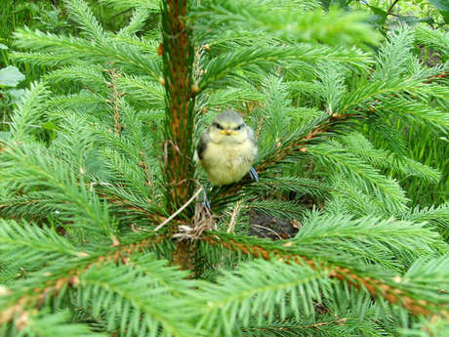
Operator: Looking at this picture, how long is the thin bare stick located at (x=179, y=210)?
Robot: approximately 4.5 centimetres
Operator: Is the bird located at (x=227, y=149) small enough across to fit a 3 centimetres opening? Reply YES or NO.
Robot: NO
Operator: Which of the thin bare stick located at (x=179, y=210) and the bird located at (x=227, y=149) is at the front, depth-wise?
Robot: the thin bare stick
